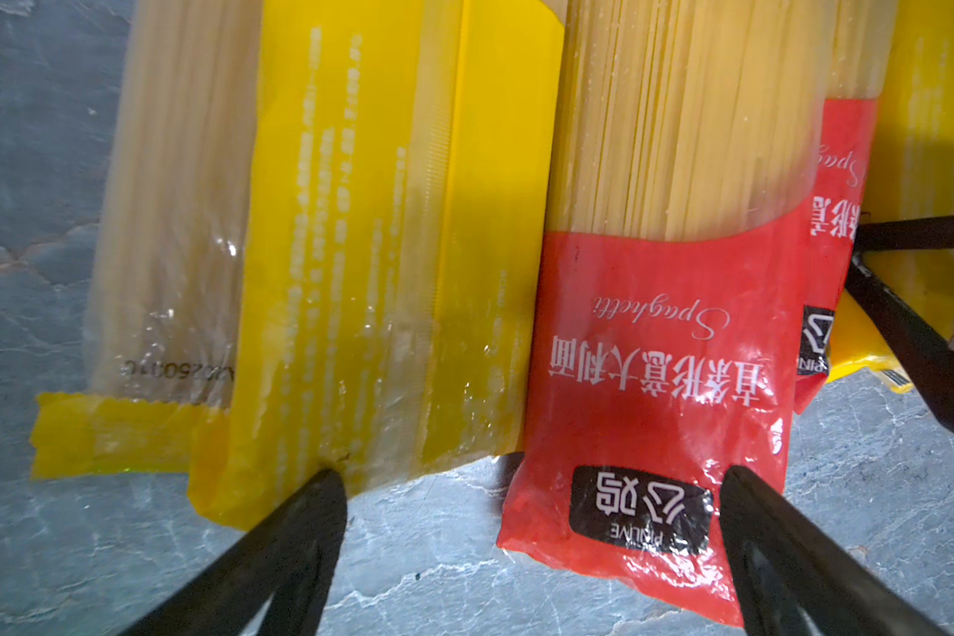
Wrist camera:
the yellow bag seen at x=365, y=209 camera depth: 88 millimeters.
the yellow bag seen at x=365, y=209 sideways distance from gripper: 37 millimeters left.
